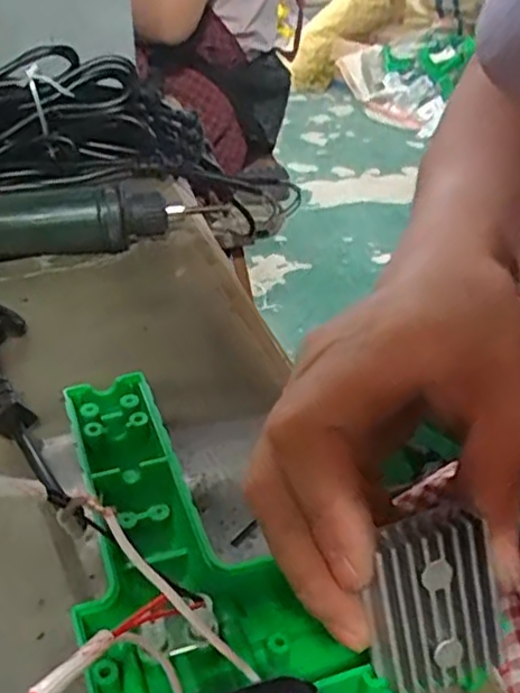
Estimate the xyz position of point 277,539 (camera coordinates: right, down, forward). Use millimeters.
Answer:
(4, 51, 178)

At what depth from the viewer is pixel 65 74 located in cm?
57.4

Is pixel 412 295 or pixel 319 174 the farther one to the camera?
pixel 319 174

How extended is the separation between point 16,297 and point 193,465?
188 millimetres

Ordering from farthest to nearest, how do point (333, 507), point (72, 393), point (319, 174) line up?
point (319, 174), point (72, 393), point (333, 507)

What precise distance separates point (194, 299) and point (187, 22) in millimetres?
721

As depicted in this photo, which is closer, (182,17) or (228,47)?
(182,17)

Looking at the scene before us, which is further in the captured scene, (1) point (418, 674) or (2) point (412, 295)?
(2) point (412, 295)

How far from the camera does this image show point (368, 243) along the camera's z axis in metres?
2.155

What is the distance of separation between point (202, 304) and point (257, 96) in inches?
34.21

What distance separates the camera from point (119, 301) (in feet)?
1.346

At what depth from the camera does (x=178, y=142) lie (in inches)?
25.50

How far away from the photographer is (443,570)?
0.562 feet

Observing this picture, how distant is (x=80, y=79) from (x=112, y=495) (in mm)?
442

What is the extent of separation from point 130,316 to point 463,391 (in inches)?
9.29

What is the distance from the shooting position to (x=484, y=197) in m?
0.278

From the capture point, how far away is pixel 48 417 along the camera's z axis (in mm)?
309

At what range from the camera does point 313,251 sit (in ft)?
6.919

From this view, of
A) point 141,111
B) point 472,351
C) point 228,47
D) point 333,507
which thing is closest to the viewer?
point 333,507

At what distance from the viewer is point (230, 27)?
3.521 feet

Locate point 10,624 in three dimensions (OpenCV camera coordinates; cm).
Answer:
(-8.4, 9.3, 21.7)

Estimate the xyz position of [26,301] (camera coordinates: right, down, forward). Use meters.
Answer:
(-0.138, -0.026, 0.401)
